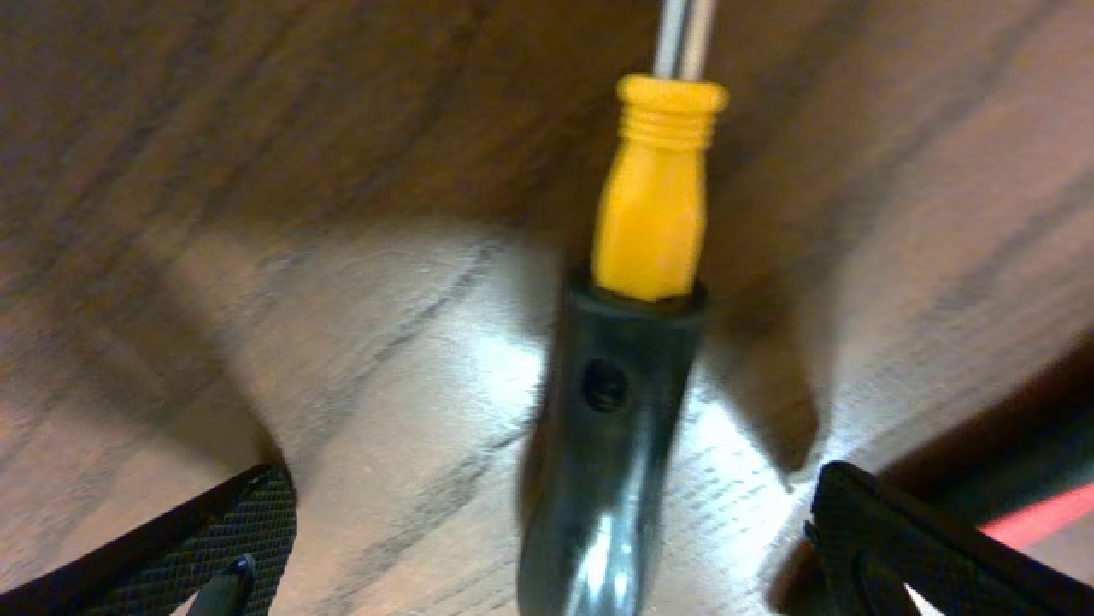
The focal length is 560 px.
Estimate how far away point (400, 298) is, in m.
0.079
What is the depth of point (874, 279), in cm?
8.0
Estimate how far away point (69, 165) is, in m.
0.068
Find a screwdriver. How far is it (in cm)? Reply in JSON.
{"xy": [636, 296], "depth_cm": 6.7}
